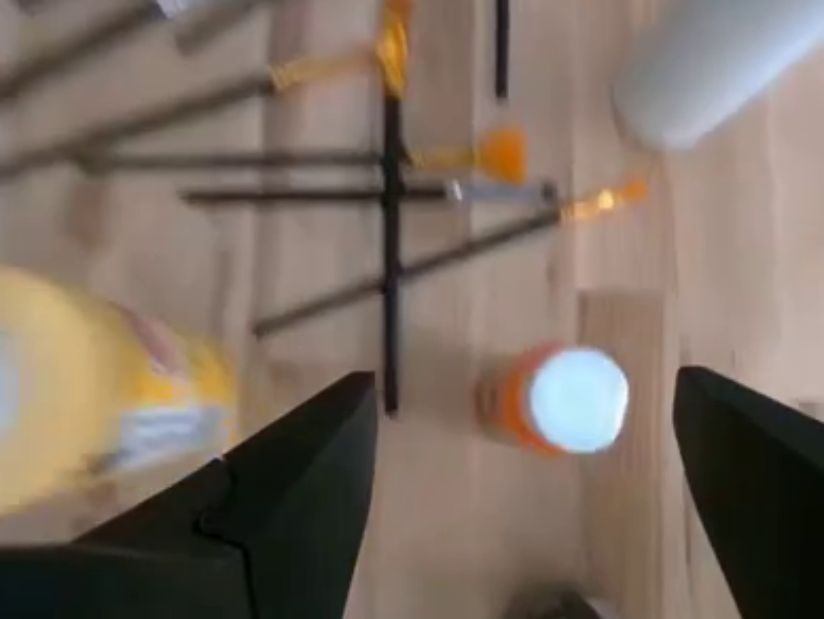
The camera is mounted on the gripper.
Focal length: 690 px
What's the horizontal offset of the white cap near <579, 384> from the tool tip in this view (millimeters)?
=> 16 mm to the right
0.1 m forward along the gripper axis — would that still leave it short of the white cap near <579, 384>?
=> no
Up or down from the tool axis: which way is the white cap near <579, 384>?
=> down
